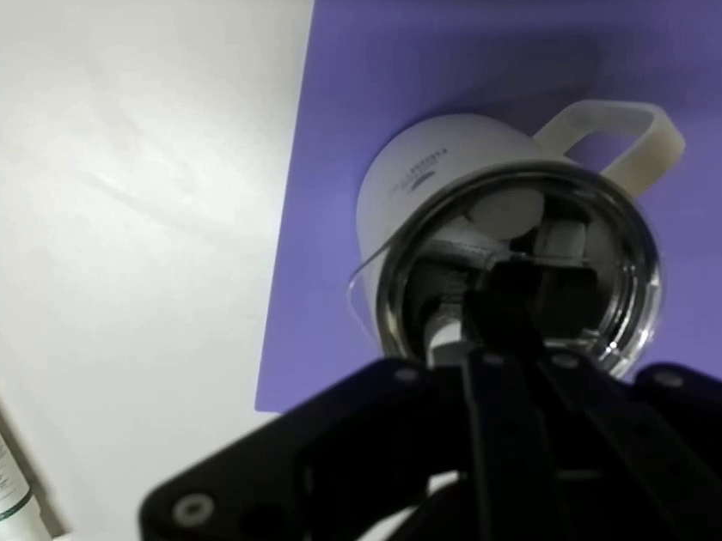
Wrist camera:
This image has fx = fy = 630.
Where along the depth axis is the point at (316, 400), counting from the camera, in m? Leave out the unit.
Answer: 0.112
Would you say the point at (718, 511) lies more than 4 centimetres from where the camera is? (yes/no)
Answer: Yes.
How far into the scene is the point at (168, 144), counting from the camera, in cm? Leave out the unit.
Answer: 25.6
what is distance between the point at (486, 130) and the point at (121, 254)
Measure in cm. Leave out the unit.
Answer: 16.0
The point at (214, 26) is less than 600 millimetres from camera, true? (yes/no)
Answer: Yes.
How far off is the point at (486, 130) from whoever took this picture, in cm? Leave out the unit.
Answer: 22.5
